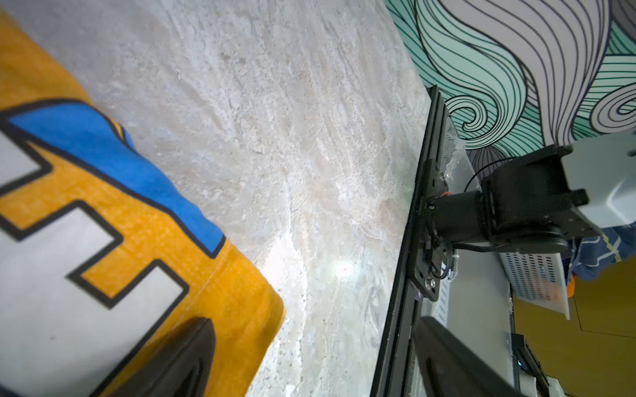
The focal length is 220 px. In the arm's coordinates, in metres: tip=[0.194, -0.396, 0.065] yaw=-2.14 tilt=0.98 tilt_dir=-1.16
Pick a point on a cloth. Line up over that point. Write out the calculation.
Cloth: at (118, 263)
Where the gripper would land: (269, 312)
Gap right in the picture ≈ -0.069 m
Gap up in the picture ≈ 0.023 m
Picture right, in the arm's axes = (cos(yaw), sin(yaw)) = (cos(-2.14), sin(-2.14)) = (-0.539, -0.842)
Picture up, in the arm's axes = (-sin(yaw), cos(yaw)) = (0.842, -0.539)
Move = gap right * picture right + gap up * picture up = -0.069 * (-0.539, -0.842) + 0.023 * (0.842, -0.539) = (0.057, 0.046) m
Goal = tip + move = (0.194, -0.396) + (0.057, 0.046) = (0.251, -0.350) m
Length of the move = sqrt(0.057^2 + 0.046^2) = 0.073 m
Already lined up (within 0.02 m)? 0.073 >= 0.02, so no
